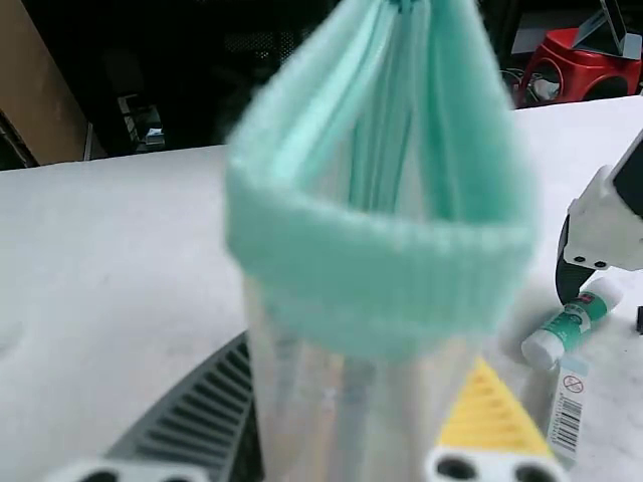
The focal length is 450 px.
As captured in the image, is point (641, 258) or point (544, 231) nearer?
point (641, 258)

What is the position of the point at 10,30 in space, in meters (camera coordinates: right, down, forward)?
(-0.705, -0.471, 1.022)

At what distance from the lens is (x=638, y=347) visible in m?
0.27

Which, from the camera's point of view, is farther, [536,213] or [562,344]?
[536,213]

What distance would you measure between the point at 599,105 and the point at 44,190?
0.57 m

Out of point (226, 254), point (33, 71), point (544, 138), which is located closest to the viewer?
point (226, 254)

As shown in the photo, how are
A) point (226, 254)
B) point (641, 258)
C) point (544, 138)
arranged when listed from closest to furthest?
point (641, 258) → point (226, 254) → point (544, 138)

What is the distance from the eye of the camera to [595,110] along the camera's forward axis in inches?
19.19

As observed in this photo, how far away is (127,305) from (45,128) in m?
0.98

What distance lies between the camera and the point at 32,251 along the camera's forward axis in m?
0.35

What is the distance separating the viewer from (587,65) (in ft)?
4.32

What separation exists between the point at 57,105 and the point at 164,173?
0.98m

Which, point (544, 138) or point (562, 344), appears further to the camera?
point (544, 138)

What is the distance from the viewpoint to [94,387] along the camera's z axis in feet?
0.87

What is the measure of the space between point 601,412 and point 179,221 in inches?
12.45

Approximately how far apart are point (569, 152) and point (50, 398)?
0.46 metres

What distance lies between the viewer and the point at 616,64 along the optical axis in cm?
129.2

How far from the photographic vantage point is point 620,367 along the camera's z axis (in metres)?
0.26

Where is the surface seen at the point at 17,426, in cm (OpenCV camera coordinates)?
(-16.8, 10.4, 25.0)

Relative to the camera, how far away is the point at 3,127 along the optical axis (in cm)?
89.6

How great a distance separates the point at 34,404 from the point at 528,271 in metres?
0.32

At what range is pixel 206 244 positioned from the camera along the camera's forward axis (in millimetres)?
353

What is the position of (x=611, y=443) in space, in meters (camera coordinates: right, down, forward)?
(0.148, 0.105, 0.231)
